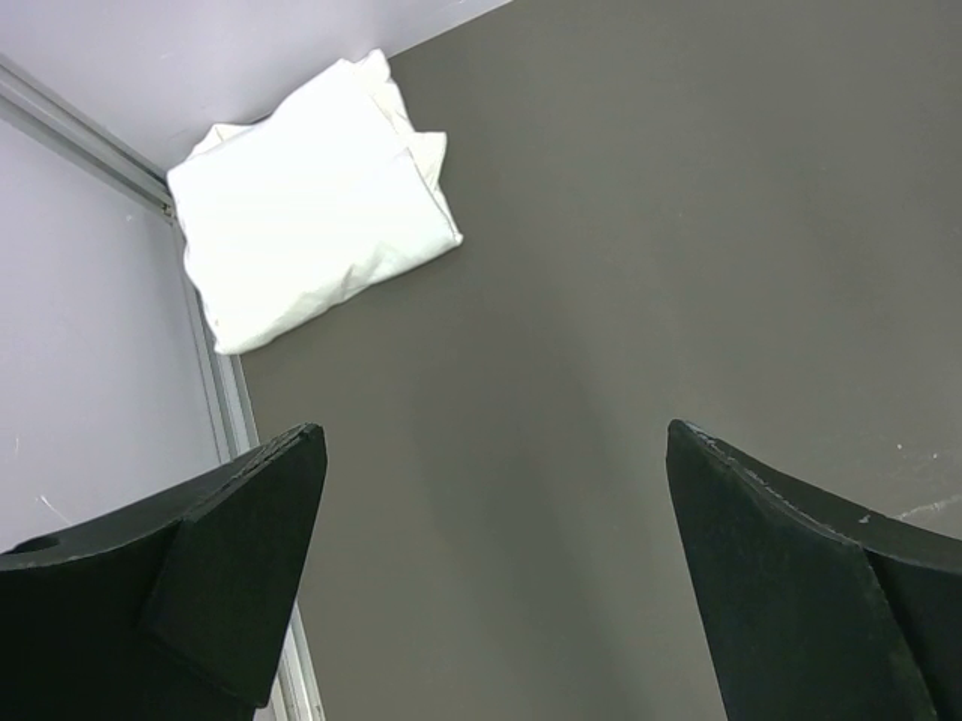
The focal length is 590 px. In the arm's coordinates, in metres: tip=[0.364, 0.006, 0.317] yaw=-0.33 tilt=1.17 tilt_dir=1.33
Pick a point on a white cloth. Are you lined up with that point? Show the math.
White cloth: at (311, 203)
Going straight down, the gripper lands at: (582, 500)
Gap right in the image: about -0.214 m
Gap up in the image: about 0.244 m
Image right, in the arm's axes = (cos(yaw), sin(yaw)) = (cos(-0.33), sin(-0.33)) = (0.946, -0.324)
Image up, in the arm's axes = (-sin(yaw), cos(yaw)) = (0.324, 0.946)
Move = gap right * image right + gap up * image up = -0.214 * (0.946, -0.324) + 0.244 * (0.324, 0.946) = (-0.123, 0.300) m
Goal = tip + move = (0.364, 0.006) + (-0.123, 0.300) = (0.241, 0.306) m
Length of the move = sqrt((-0.123)^2 + 0.300^2) = 0.324 m
Lined up (within 0.02 m)? 0.324 >= 0.02, so no
